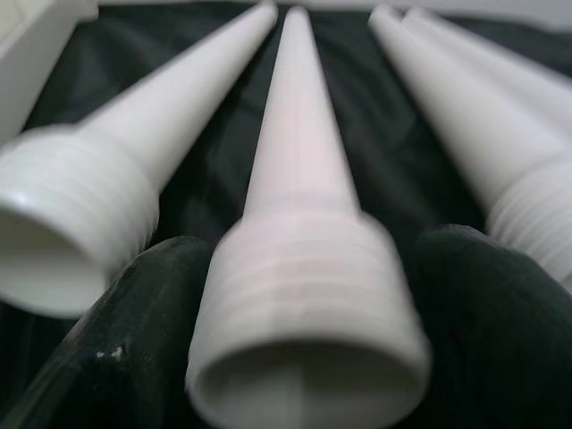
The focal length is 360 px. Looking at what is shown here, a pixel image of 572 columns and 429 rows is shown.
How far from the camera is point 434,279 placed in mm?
84

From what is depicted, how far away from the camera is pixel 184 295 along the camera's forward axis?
2.71 inches

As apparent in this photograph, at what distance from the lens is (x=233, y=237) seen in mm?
79

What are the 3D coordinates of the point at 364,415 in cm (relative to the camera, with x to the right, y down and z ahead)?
(1.5, 3.9, 6.8)

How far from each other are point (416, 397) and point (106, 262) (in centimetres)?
6.8

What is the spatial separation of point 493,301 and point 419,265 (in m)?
0.03

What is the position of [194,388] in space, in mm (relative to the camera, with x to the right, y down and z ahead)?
(-16, 32, 64)

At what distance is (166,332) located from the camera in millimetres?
63

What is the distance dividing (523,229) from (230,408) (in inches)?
3.04

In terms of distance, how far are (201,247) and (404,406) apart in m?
0.05

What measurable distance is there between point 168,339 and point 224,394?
0.053 feet

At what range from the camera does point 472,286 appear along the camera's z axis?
0.07 metres

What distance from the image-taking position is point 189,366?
6.4cm

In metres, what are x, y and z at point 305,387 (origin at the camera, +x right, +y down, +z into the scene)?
(0.003, 0.034, 0.067)

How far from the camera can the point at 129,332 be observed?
0.06m

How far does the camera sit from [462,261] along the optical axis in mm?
75

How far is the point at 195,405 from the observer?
0.07 m
